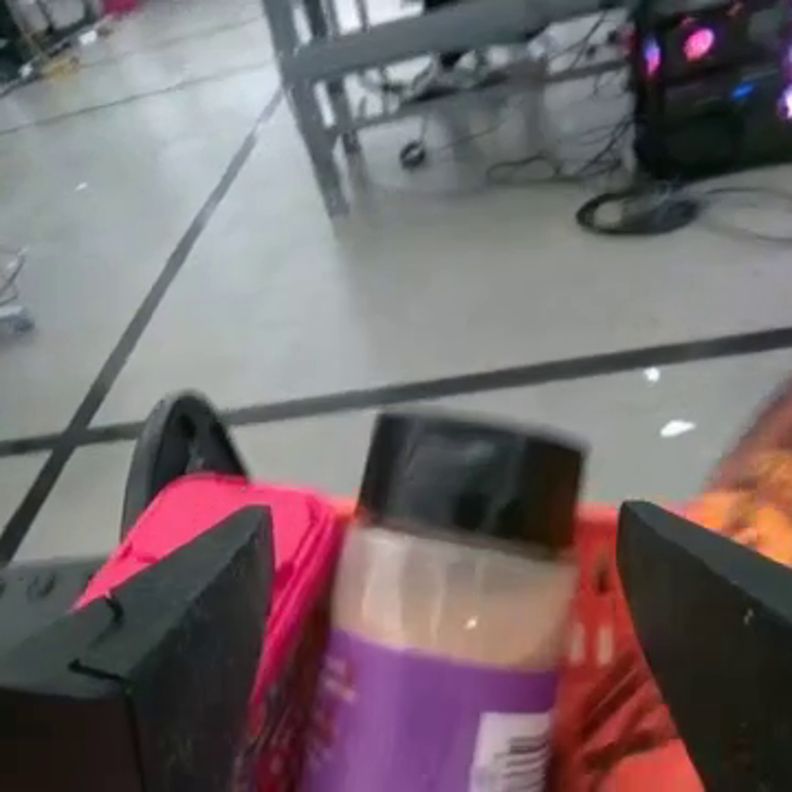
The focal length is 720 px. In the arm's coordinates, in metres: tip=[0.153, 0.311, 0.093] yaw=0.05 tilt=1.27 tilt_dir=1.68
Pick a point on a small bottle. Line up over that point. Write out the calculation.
Small bottle: pixel (460, 595)
Spot straight below the gripper: (465, 643)
Error right in the image: about 0.000 m
Error up in the image: about 0.008 m
Image right, in the arm's axes = (cos(yaw), sin(yaw)) = (cos(0.05), sin(0.05)) = (0.999, 0.050)
Image up, in the arm's axes = (-sin(yaw), cos(yaw)) = (-0.050, 0.999)
Move = error right * image right + error up * image up = 0.000 * (0.999, 0.050) + 0.008 * (-0.050, 0.999) = (0.000, 0.008) m
New position = tip + move = (0.153, 0.311) + (0.000, 0.008) = (0.153, 0.319) m
Length of the move = sqrt(0.000^2 + 0.008^2) = 0.008 m
Lined up before moving (within 0.02 m)? 0.008 < 0.02, so yes
